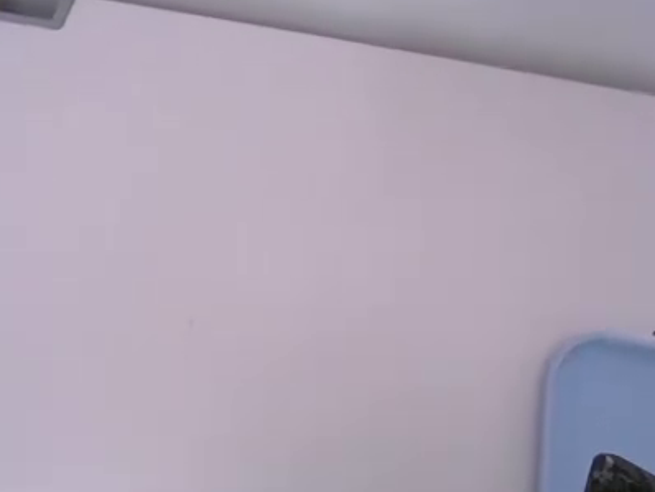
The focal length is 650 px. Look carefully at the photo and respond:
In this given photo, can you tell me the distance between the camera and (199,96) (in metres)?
0.396

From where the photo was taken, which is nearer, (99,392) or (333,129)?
(99,392)

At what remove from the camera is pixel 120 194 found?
36.2 cm

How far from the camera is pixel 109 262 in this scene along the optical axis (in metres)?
0.344

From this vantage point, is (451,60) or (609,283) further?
(451,60)

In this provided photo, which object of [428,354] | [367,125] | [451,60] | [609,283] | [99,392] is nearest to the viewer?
[99,392]

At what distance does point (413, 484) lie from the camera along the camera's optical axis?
1.035 feet

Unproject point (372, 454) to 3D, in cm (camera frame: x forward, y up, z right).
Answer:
(31.9, -10.3, 2.2)

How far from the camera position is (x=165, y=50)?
0.408 meters

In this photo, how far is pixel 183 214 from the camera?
361 mm

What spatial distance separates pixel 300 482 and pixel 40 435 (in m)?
0.130

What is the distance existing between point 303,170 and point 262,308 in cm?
8.9

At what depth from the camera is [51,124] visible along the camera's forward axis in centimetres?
37.6

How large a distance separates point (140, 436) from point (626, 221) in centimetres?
29.8

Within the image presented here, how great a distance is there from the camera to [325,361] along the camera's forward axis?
13.22 inches

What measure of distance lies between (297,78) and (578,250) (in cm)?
19.7

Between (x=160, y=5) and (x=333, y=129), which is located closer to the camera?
(x=333, y=129)

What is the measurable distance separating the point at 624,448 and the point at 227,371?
0.203 meters

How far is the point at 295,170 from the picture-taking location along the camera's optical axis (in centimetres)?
38.2

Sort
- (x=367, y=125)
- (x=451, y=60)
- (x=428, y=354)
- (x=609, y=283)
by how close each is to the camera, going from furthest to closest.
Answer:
1. (x=451, y=60)
2. (x=367, y=125)
3. (x=609, y=283)
4. (x=428, y=354)

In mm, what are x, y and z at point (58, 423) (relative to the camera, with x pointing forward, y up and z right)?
(306, -88, -133)

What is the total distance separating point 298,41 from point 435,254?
168 mm

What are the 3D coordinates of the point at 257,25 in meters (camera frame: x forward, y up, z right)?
(0.425, 0.145, -0.046)
